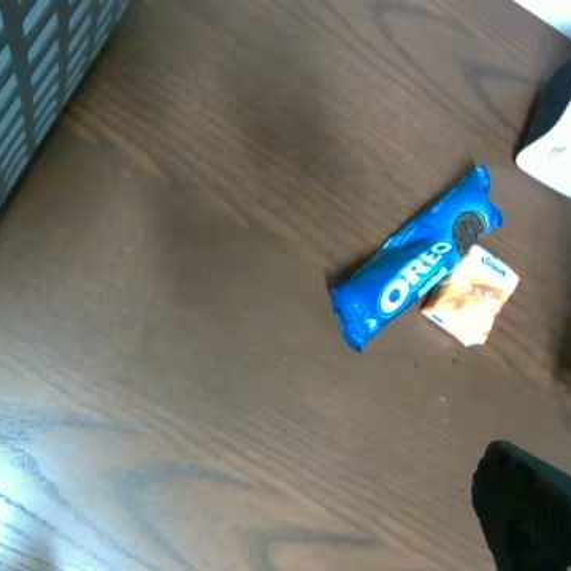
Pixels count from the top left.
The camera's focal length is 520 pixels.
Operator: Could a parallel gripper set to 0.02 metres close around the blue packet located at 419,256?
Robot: No
